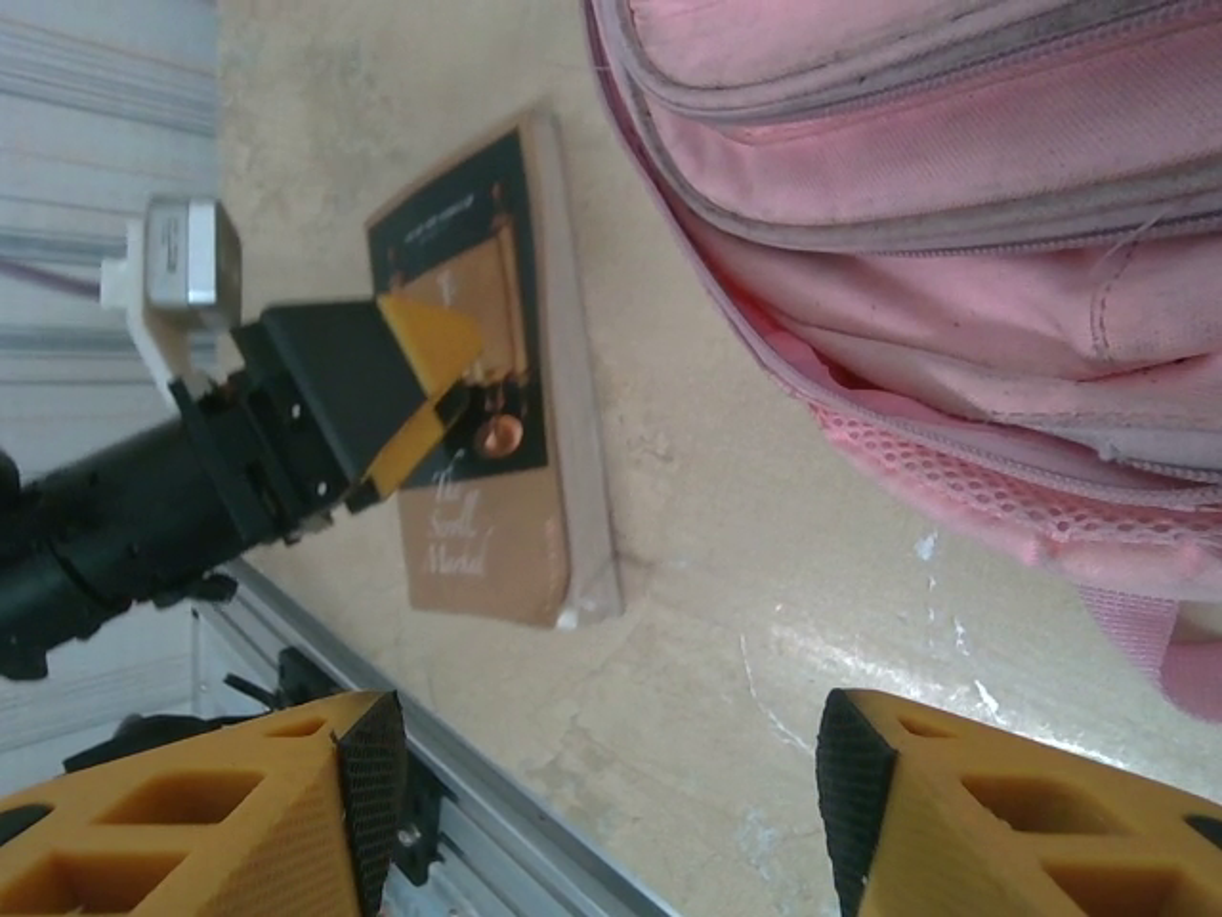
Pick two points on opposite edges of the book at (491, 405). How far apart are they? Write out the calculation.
Real size ≈ 21.3 cm
Edge pixels: (460, 151), (518, 621)
Size in pixels = √((518 - 460)² + (621 - 151)²) = 474 px
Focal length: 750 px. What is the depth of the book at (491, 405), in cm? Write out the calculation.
Distance from the camera = focal length · real size / size in pixels = 750 · 21.3 / 474 = 33.7 cm
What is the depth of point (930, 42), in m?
0.139
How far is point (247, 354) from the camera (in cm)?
23.1
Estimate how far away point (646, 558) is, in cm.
29.8
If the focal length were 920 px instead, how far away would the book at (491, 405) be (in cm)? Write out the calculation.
Distance from the camera = focal length · real size / size in pixels = 920 · 21.3 / 474 = 41.3 cm
